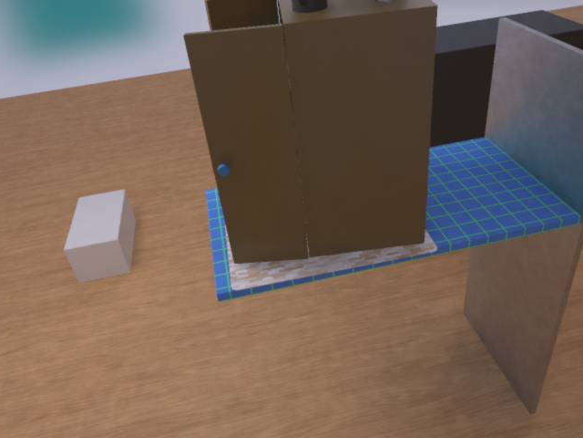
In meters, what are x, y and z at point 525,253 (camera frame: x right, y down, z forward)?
(0.772, 0.113, 1.661)

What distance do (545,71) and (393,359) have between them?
125.8 centimetres

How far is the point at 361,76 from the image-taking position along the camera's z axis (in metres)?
1.06

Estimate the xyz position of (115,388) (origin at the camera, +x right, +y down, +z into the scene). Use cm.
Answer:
(-73.9, 70.9, 214.8)

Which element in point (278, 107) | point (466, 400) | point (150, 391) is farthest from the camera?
point (150, 391)

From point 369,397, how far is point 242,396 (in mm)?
504

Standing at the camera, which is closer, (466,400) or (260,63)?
(260,63)

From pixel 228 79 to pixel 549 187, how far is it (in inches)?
39.06

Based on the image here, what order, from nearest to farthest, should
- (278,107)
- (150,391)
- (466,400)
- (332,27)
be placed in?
(332,27)
(278,107)
(466,400)
(150,391)

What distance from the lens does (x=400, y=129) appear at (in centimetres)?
113.2

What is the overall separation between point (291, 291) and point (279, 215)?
132.2cm

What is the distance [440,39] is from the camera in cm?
241.0

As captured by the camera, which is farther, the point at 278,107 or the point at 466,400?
the point at 466,400

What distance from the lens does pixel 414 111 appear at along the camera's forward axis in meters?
1.11

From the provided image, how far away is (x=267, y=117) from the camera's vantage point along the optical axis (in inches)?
43.02

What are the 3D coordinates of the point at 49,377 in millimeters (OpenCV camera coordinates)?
(-1053, 688, 2236)

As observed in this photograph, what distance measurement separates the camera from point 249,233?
1.27 m

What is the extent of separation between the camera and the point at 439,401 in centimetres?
192.7

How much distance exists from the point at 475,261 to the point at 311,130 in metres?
1.21

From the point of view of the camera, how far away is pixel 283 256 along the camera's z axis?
131.5 centimetres

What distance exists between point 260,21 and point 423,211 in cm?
65.2

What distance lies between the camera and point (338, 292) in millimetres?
2470
